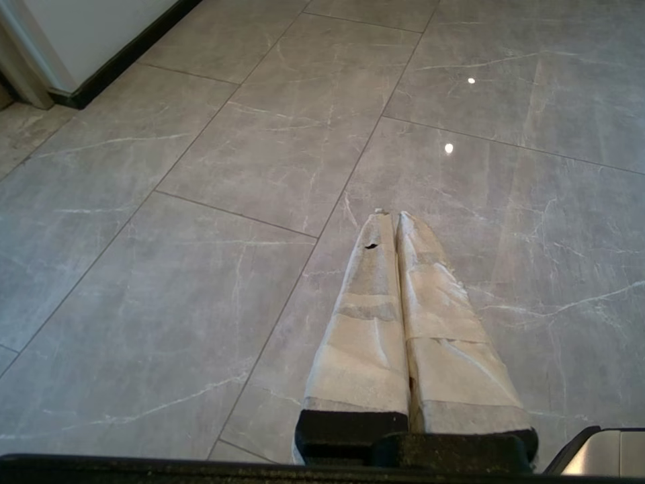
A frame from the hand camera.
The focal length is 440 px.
- What distance is point 485,101 from the camera at?
- Depth: 115.0 cm.
- Quick one: depth of the floor tiles near 191,269?
- Maybe 90.8 cm.
- Tell me how far into the scene point 3,448 sits, measured from the camera.
- Depth: 72.4 cm.
- Which of these is closer to the viewer: point 490,226 or point 91,134?
- Point 490,226 is in front.
- So how far away from us is point 109,177 in this picture?
- Depth: 108.0 cm.
- I'd like the distance from the camera to point 441,199.
- Somewhere near 96.2 cm.
- What's the camera depth reading for point 136,71?
- I'd say 134.2 cm.
- need distance point 441,199 to the floor tiles near 191,269
- Estimated: 55.4 cm.
